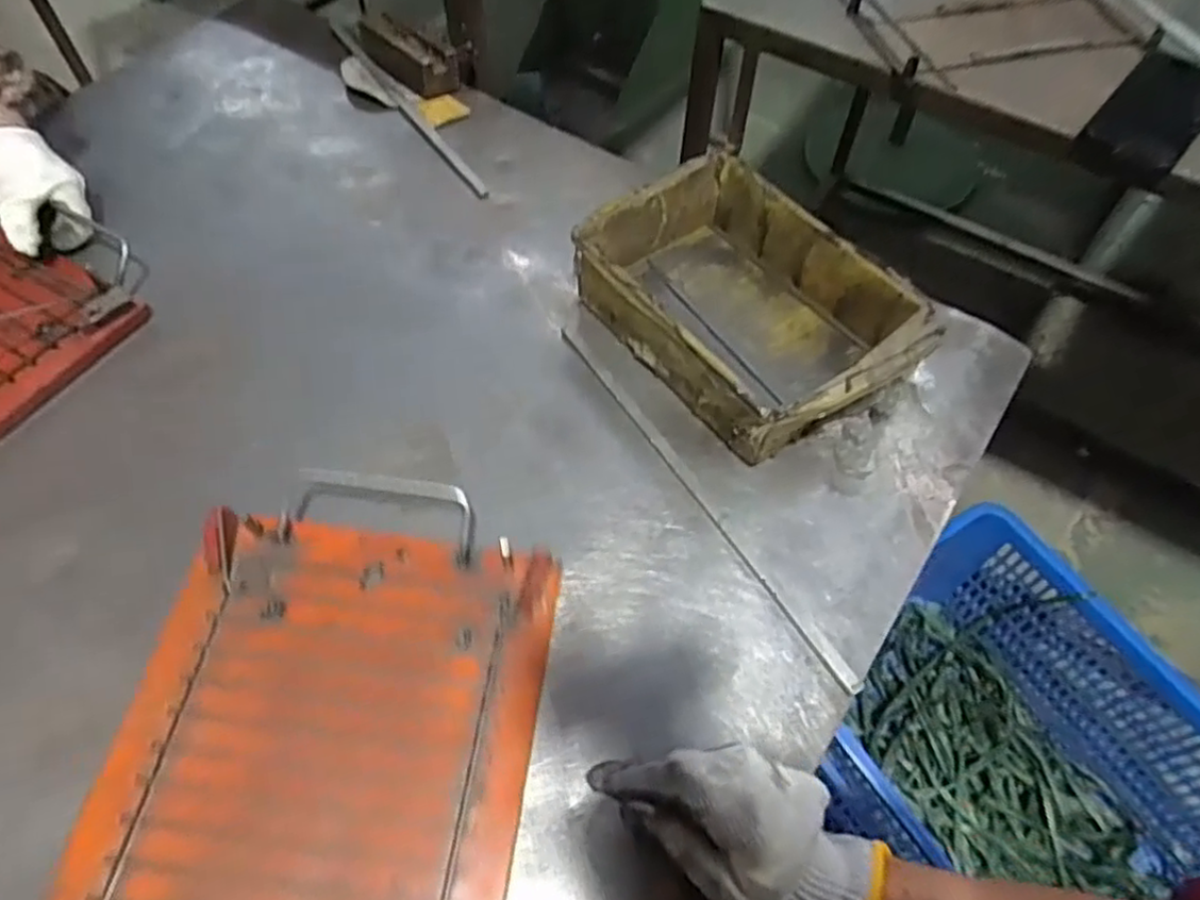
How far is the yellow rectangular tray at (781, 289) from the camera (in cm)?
61.5
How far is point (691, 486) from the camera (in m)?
0.562
